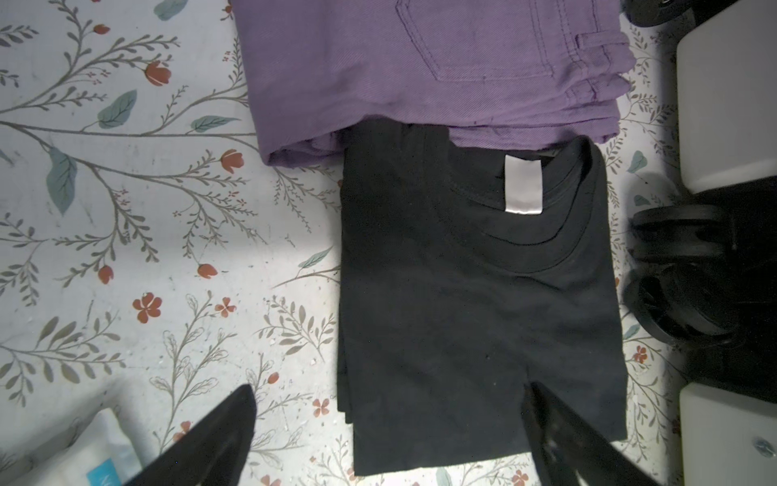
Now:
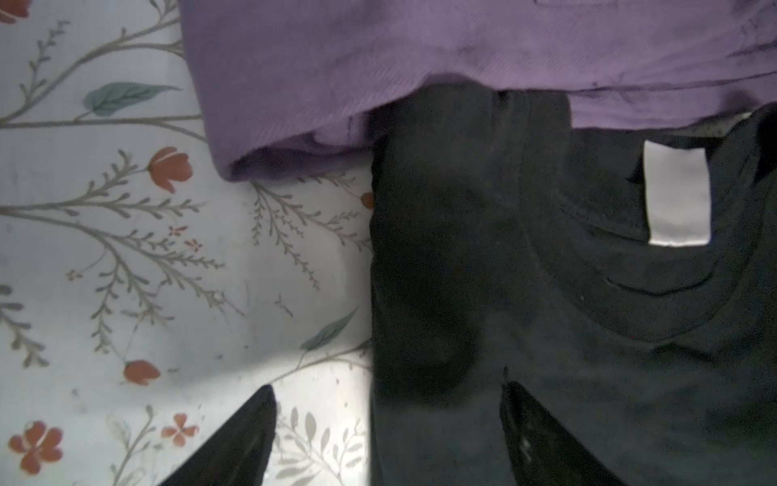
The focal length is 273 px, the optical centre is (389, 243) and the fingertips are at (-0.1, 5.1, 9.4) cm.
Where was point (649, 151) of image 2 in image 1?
[508, 161]
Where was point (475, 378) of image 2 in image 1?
[399, 280]
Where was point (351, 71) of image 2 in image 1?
[329, 112]
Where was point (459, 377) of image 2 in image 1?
[389, 278]
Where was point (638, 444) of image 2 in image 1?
[507, 336]
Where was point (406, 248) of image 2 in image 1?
[357, 203]
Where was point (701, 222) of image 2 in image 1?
[537, 200]
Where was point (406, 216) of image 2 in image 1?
[358, 186]
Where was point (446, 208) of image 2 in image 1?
[381, 183]
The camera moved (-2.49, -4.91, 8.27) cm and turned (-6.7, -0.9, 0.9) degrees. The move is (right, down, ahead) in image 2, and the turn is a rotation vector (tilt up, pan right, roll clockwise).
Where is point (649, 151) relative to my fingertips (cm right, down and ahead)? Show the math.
In image 1: (508, 161)
Lens distortion: small
Without the rotation = (508, 161) rotated by (6.7, 0.9, -0.9) degrees = (517, 122)
Shift in x = 517 − 649 = -132 px
Pixels from centre = 517 − 389 = 128 px
Depth = (focal length × move right − pixels from centre × move ahead) ÷ shift = (273 × (-2.49) − 128 × 8.27) ÷ (-132) = (-679.77 − 1058.56) ÷ (-132) = -1738.33 ÷ (-132) = 13.2 cm
Right of the camera ≈ 12.7 cm
Down from the camera ≈ -4.2 cm
Offset = (right, down, depth) − fingertips = (12.7, -4.2, 13.2) − (-0.1, 5.1, 9.4) = (12.8, -9.3, 3.8) cm
Would closing now pinch that exact spot? no
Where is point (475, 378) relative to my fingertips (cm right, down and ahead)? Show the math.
In image 1: (399, 280)
Lens distortion: small
Without the rotation = (399, 280) rotated by (6.7, 0.9, -0.9) degrees = (404, 248)
Shift in y = 248 − 378 = -130 px
Pixels from centre = 248 − 243 = 5 px
Depth = (focal length × move down − pixels from centre × move ahead) ÷ shift = (273 × (-4.91) − 5 × 8.27) ÷ (-130) = (-1340.43 − 41.35) ÷ (-130) = -1381.78 ÷ (-130) = 10.6 cm
Right of the camera ≈ 3.4 cm
Down from the camera ≈ 4.9 cm
Offset = (right, down, depth) − fingertips = (3.4, 4.9, 10.6) − (-0.1, 5.1, 9.4) = (3.5, -0.2, 1.2) cm
Would closing now pinch that exact spot? maybe
